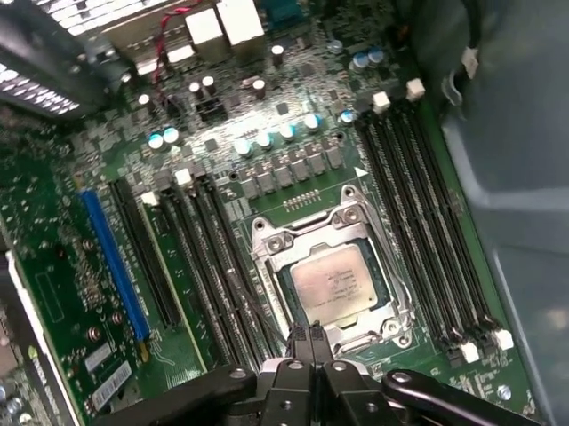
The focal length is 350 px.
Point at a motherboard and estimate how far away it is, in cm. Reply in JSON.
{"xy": [247, 199], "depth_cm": 20.5}
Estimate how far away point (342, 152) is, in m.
0.205
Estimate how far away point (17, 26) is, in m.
0.140
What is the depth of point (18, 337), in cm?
13.8
